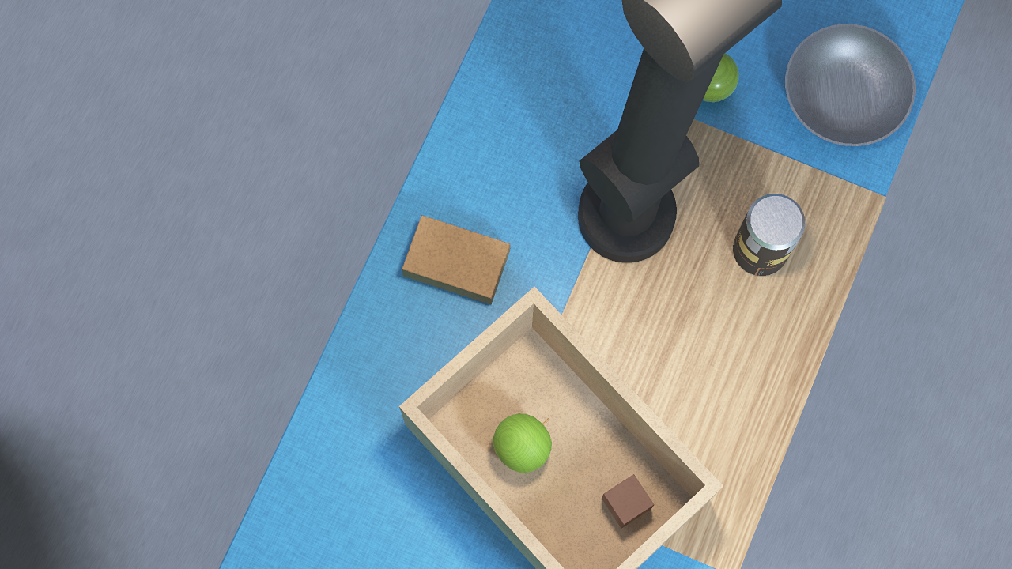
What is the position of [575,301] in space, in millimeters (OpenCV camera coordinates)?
(82, 20, 1957)

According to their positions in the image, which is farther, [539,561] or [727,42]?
[539,561]

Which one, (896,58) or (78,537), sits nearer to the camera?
(896,58)

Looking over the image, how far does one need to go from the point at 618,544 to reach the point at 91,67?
4.921ft

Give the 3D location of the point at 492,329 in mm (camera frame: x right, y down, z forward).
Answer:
(-15, 49, 1825)

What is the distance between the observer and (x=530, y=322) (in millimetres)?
1912

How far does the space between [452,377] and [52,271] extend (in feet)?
4.043

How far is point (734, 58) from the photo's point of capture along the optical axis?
80.15 inches

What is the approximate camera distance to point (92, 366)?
9.113ft

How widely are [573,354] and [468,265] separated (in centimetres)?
17.5

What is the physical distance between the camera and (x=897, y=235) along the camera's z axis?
2838 millimetres

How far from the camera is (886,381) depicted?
2774mm

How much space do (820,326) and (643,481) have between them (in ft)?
0.919

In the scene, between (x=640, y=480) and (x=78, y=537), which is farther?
(x=78, y=537)

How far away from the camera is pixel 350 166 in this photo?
9.406 ft

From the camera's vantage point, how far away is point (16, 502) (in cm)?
272.0

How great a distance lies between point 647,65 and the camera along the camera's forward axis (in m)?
1.453
